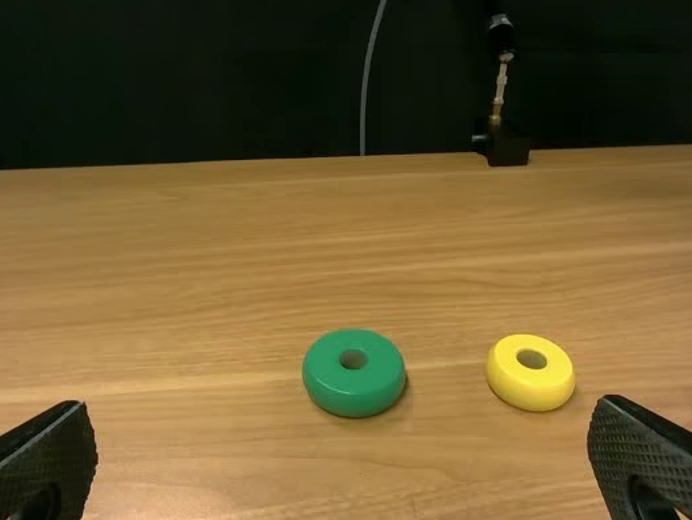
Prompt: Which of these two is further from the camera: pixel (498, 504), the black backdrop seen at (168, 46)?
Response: The black backdrop seen at (168, 46).

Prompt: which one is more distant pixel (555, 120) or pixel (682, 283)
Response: Pixel (555, 120).

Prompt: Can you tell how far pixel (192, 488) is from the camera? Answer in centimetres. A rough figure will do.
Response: 25 centimetres.

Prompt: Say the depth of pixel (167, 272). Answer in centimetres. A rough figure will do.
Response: 40 centimetres.

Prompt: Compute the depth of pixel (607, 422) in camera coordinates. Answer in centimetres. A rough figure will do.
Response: 8 centimetres.

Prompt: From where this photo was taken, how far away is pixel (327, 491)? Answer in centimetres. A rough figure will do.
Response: 25 centimetres.

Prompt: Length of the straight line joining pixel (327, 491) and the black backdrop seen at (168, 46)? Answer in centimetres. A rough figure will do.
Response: 55 centimetres.

